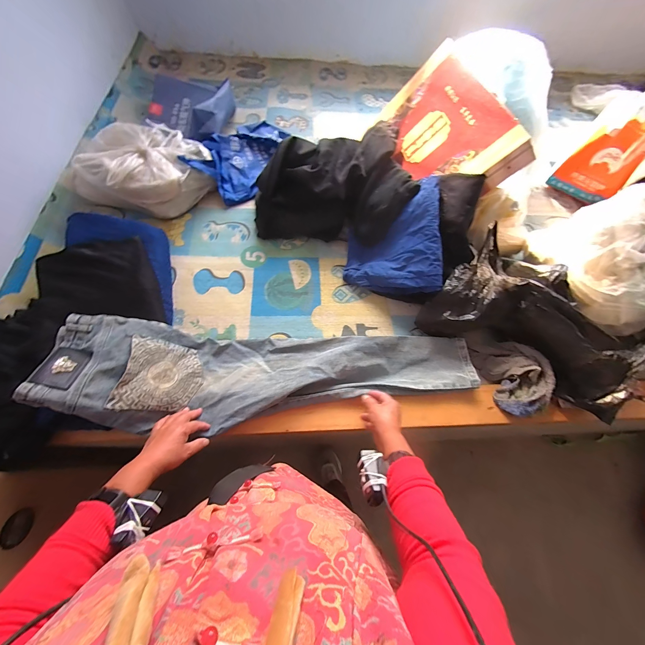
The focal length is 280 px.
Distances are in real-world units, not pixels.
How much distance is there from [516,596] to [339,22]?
2858mm

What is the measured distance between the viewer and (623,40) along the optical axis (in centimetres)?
150.9

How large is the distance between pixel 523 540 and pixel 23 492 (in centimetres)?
179.2

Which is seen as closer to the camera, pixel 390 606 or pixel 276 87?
pixel 390 606

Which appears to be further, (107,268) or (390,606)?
(107,268)

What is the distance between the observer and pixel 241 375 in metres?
0.66

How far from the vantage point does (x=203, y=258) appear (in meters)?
0.84

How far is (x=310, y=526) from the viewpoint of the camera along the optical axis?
262 mm

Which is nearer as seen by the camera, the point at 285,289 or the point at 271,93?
the point at 285,289

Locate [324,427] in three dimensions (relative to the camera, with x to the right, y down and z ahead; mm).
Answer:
(4, 239, 630)

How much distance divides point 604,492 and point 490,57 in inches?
71.96

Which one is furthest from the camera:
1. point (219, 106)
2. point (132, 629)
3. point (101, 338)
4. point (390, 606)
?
point (219, 106)

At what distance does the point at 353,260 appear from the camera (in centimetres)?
86.4

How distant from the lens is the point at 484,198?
2.647 feet

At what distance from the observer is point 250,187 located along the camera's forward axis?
956 mm

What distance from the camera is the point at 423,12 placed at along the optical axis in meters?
1.42

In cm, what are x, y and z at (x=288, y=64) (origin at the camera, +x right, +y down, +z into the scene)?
(-17.2, -129.2, 137.9)

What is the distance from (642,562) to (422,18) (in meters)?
2.72

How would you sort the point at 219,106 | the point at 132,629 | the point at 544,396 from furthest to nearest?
the point at 219,106 → the point at 544,396 → the point at 132,629

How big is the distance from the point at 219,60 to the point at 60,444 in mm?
1796

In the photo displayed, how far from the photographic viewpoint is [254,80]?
1.30 m

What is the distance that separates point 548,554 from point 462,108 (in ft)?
5.86

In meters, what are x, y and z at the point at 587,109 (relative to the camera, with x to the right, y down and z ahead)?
(1.326, -1.069, 1.381)
